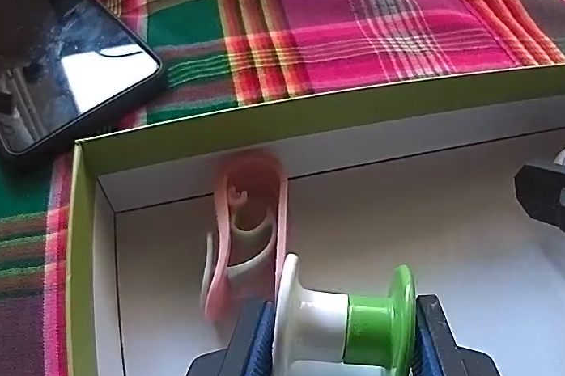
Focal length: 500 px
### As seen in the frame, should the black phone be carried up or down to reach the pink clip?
down

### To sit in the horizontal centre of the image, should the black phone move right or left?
right

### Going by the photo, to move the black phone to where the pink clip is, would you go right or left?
right

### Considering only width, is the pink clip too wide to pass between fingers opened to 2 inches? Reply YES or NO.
NO

